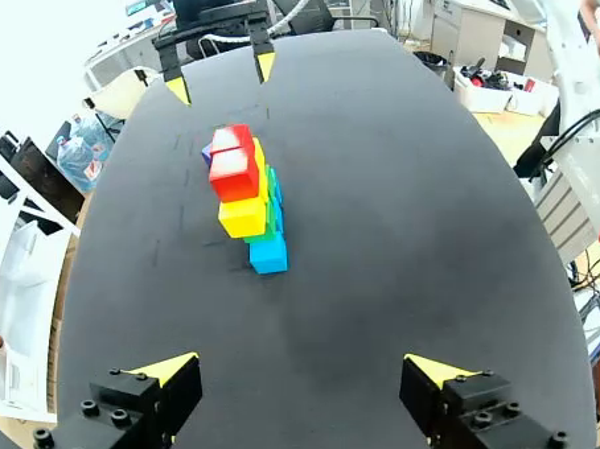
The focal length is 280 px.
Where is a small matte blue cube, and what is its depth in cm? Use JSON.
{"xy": [267, 256], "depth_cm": 25.6}
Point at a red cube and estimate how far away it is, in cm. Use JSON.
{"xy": [235, 177], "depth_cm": 19.1}
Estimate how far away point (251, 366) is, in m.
0.240
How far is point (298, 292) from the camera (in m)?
0.267
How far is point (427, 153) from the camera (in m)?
0.327
